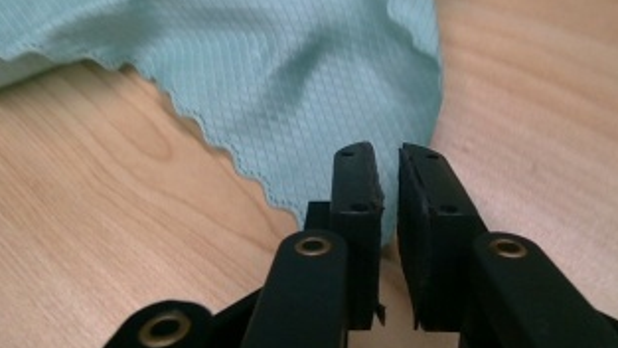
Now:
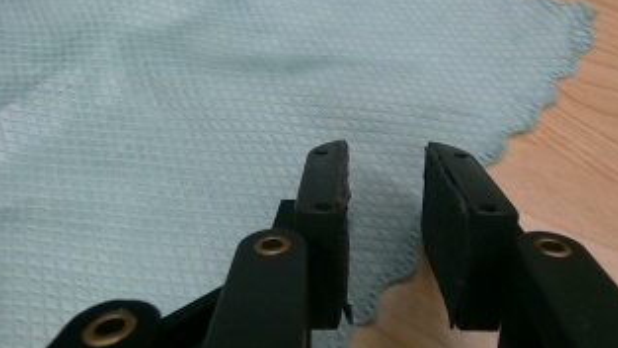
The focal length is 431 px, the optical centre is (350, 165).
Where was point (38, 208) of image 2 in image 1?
[182, 31]
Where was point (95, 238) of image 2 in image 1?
[226, 47]
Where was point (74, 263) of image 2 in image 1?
[213, 63]
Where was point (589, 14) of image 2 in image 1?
out of view
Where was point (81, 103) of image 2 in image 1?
out of view
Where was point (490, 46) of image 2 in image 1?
out of view
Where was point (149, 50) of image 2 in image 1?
out of view
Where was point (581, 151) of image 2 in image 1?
out of view
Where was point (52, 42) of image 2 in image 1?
out of view
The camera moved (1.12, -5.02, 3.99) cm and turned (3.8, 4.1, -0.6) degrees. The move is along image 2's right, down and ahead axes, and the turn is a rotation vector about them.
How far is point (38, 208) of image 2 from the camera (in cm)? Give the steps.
Same point in image 1: (182, 31)
Lens distortion: small
Corrected for the turn = (182, 31) rotated by (-3.8, -4.1, 0.6) degrees = (150, 56)
Disparity in y = 56 - 208 = -152 px
Pixels from centre = 56 - 165 = -109 px
Depth = (focal length · move down - pixels from centre · move ahead) / disparity = (431 · (-5.02) - (-109) · 3.99) / (-152) = (-2163.62 - (-434.91)) / (-152) = -1728.71 / (-152) = 11.4 cm
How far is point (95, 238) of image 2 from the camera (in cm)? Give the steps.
Same point in image 1: (226, 47)
Lens distortion: small
Corrected for the turn = (226, 47) rotated by (-3.8, -4.1, 0.6) degrees = (195, 73)
Disparity in y = 73 - 238 = -165 px
Pixels from centre = 73 - 165 = -92 px
Depth = (focal length · move down - pixels from centre · move ahead) / disparity = (431 · (-5.02) - (-92) · 3.99) / (-165) = (-2163.62 - (-367.08)) / (-165) = -1796.54 / (-165) = 10.9 cm
